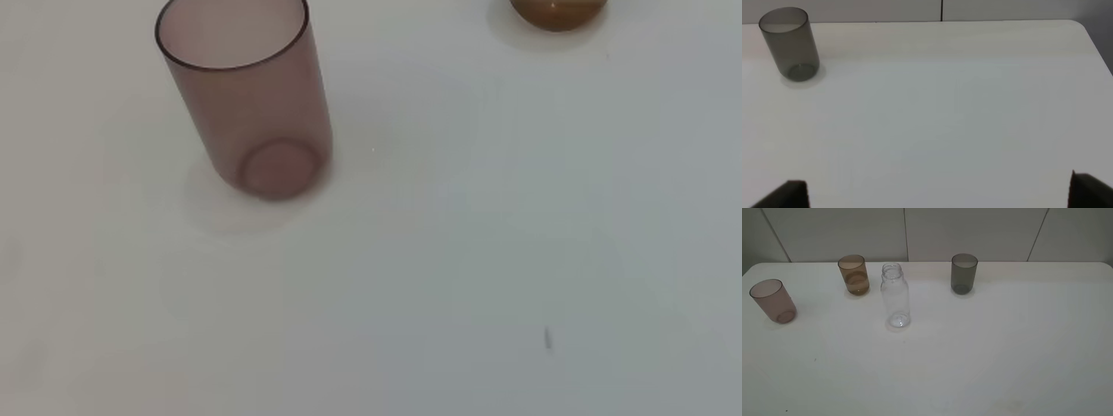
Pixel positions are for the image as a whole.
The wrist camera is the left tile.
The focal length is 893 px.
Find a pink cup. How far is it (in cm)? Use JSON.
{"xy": [246, 81], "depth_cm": 37.0}
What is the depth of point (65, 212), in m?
0.44
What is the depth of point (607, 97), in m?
0.48
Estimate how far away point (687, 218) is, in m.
0.42
